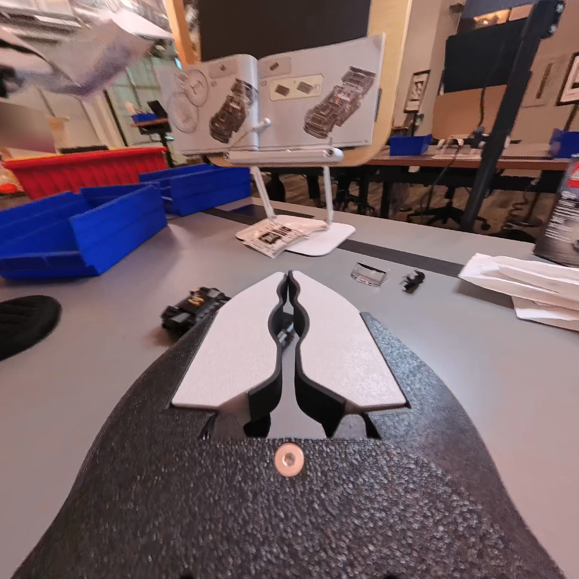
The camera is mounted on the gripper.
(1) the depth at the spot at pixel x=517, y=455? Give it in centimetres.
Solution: The camera is 16.5 cm from the spot at pixel x=517, y=455.
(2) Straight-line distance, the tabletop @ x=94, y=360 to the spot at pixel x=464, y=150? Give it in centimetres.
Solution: roughly 201.9 cm
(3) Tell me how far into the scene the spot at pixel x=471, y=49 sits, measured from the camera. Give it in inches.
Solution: Close to 42.4 in.
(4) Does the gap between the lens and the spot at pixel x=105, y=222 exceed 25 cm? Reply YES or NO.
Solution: YES.
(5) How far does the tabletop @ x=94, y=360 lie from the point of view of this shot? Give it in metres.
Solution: It's about 0.264 m away.
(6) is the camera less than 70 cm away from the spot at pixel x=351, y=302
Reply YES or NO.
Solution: YES.
